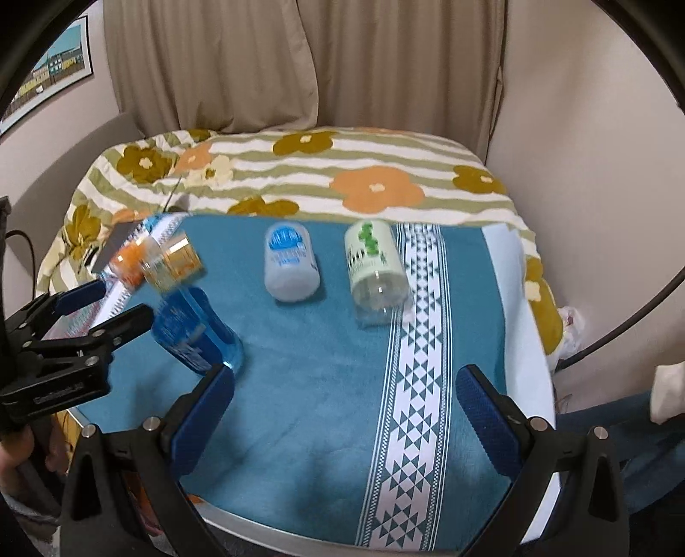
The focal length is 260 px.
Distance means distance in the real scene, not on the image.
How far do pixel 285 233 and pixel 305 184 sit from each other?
0.573 meters

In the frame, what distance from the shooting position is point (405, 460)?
195 mm

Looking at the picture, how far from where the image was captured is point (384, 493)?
17.7cm

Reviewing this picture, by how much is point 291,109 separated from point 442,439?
1.419 metres

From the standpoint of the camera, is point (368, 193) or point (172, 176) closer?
point (368, 193)

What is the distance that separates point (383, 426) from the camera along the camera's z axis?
21.7 cm

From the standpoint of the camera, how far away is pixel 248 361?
25.7cm

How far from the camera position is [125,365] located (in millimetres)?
245

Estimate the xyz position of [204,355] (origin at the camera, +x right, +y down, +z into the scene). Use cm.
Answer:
(-12.3, 5.7, 20.5)

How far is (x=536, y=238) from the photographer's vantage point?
76.3 centimetres

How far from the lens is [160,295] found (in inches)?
12.24

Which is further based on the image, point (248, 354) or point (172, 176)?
point (172, 176)

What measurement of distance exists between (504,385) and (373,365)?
14.3 cm

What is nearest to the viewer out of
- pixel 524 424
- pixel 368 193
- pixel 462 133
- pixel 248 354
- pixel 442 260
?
pixel 524 424

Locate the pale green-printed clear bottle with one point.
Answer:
(377, 272)

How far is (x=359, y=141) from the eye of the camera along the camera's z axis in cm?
94.1

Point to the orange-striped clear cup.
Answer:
(173, 261)

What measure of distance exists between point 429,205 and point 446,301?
19.50 inches

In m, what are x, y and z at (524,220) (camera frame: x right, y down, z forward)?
(0.717, -0.284, 0.838)
